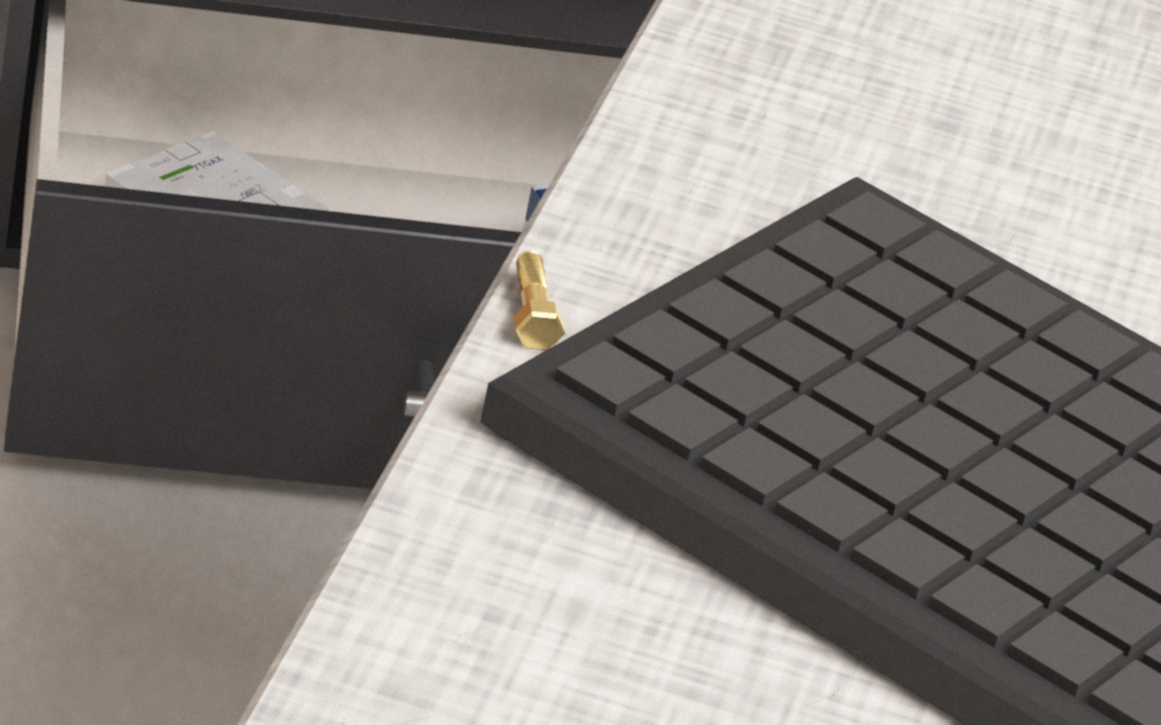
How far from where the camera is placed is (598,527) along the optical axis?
2.913 ft

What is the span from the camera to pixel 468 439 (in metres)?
0.905

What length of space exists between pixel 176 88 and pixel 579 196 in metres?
1.261

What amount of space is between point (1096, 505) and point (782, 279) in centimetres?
9.1

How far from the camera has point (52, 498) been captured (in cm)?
201.2

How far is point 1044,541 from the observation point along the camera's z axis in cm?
88.1

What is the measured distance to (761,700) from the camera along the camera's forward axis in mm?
851

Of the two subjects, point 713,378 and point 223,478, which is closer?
point 713,378

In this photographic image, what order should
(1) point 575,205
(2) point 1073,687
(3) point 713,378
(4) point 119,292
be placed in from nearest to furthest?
(2) point 1073,687 < (3) point 713,378 < (1) point 575,205 < (4) point 119,292

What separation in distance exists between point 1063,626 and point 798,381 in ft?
0.285

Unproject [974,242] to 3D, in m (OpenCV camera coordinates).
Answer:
(0.087, -0.026, 0.975)

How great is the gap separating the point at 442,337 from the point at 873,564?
1133 millimetres

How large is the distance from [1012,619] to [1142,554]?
4.0 cm

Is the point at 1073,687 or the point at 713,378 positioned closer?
the point at 1073,687

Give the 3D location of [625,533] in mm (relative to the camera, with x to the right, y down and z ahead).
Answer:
(9, 34, 888)

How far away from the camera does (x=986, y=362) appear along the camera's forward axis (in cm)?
93.6

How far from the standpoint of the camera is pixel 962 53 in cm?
107.3

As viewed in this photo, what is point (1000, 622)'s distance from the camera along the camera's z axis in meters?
0.856

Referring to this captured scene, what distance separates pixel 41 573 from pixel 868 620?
3.762ft

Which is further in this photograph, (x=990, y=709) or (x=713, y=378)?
(x=713, y=378)

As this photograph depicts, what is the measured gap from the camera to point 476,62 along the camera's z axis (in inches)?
87.91

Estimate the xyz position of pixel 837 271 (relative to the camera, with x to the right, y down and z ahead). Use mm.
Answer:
(55, -20, 950)

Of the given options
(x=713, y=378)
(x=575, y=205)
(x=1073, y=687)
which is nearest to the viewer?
(x=1073, y=687)
